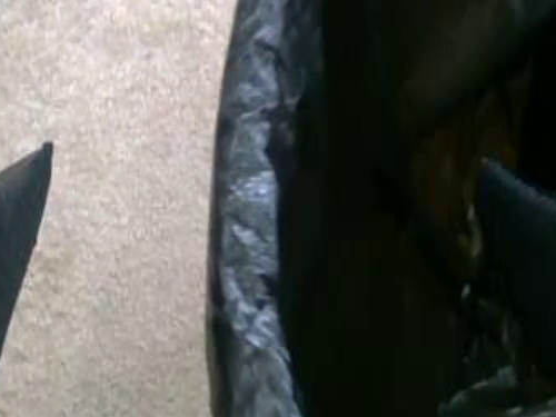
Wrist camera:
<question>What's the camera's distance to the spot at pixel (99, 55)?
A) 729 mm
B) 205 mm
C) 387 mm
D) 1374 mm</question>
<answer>C) 387 mm</answer>
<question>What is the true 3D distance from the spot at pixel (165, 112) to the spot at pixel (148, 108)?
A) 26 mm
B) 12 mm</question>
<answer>B) 12 mm</answer>
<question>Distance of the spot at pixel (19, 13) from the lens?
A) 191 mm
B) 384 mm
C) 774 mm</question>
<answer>B) 384 mm</answer>
